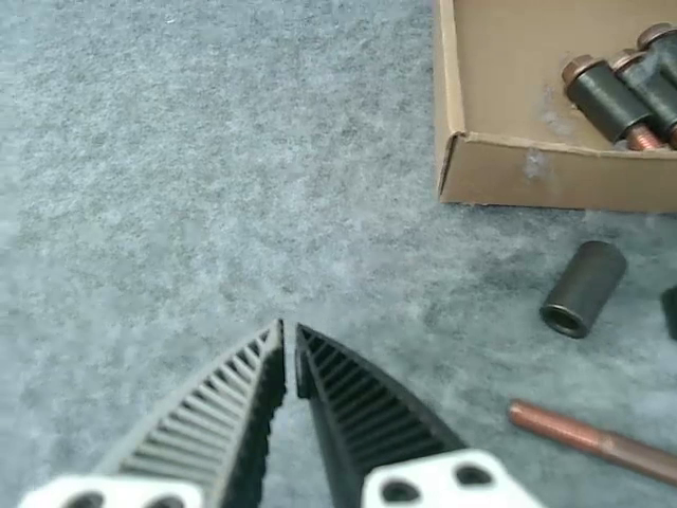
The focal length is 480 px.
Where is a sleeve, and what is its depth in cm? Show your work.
Position in the image: (585, 288)
Endpoints: (557, 332), (611, 243)
Size in the image = √((611 − 557)² + (332 − 243)²) = 104 px
Physical size ≈ 3.7 cm
Distance from the camera = focal length × physical size ÷ size in the image = 480 × 3.7 ÷ 104 = 17.1 cm
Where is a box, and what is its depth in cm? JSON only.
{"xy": [528, 174], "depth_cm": 17.0}
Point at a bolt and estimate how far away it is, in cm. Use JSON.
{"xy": [591, 439], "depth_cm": 14.7}
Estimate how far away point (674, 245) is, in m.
0.180
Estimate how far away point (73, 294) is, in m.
0.193
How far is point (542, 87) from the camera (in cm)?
21.8
